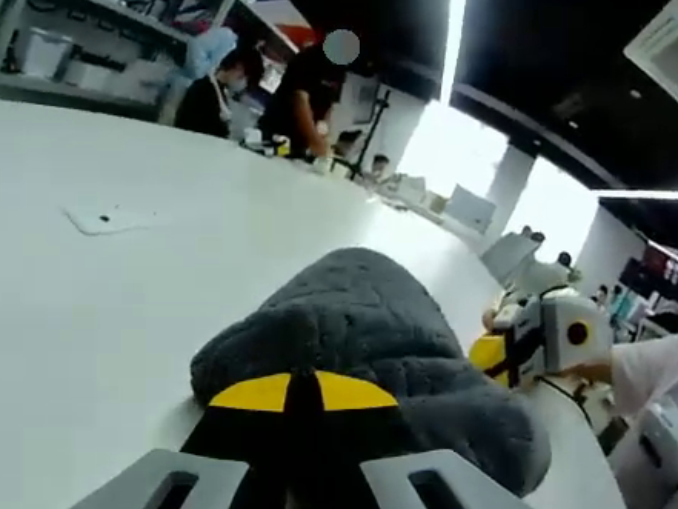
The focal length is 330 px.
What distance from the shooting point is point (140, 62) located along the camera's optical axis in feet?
5.60

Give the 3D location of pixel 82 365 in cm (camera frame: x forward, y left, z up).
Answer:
(11.3, 12.0, -5.7)

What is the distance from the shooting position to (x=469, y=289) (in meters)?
0.67

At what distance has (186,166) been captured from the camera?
544 mm

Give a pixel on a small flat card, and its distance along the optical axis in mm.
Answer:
[109, 219], 244 mm

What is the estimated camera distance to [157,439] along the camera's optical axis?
10.7 cm

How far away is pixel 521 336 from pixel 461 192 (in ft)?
18.71

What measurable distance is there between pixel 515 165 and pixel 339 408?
6.56 metres

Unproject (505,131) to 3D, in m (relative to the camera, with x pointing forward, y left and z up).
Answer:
(5.295, -3.213, 2.229)

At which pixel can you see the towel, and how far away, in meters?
(371, 339), 0.142 meters

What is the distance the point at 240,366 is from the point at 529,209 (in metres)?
6.57

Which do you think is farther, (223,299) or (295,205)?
(295,205)

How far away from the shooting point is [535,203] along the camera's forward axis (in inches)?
213.23

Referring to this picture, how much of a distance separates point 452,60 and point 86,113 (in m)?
3.97

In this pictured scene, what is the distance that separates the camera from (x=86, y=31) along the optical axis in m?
1.42

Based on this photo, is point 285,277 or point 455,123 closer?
point 285,277

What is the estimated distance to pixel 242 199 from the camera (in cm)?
51.0

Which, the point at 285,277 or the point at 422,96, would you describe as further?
the point at 422,96

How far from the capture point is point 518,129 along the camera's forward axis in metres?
5.13
